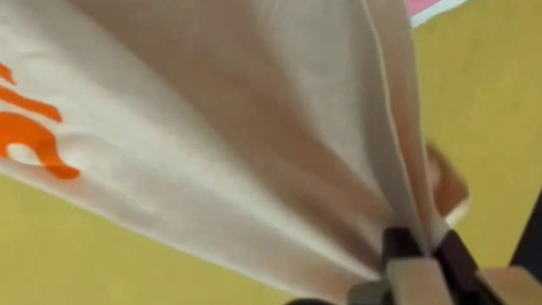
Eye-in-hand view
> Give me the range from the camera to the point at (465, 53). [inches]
20.8 inches.
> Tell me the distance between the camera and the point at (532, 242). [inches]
83.1 inches.
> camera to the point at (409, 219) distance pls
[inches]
6.7 inches.
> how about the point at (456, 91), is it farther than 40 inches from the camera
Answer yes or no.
No.
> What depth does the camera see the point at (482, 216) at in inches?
26.9 inches.
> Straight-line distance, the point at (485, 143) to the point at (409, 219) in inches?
18.4 inches.
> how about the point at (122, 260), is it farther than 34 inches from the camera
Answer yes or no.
No.
